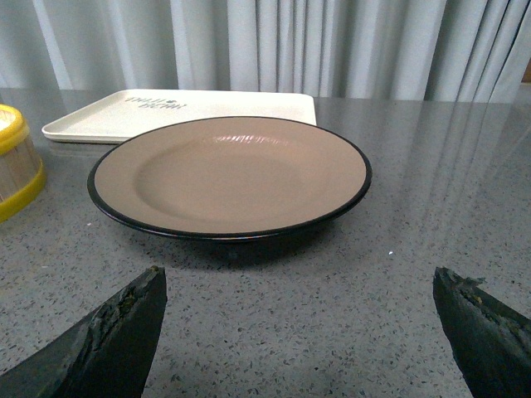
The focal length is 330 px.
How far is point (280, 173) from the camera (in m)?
0.317
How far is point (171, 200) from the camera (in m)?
0.281
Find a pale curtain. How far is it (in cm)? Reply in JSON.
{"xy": [273, 41], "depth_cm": 63.9}
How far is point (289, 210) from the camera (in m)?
0.270
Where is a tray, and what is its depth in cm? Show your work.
Position in the image: (178, 112)
Edges: (47, 123), (312, 98)
Apparent size = √((312 − 47)² + (123 − 98)²) = 266 px
Physical size ≈ 43.2 cm
Depth = focal length × physical size ÷ apparent size = 330 × 43.2 ÷ 266 = 53.6 cm
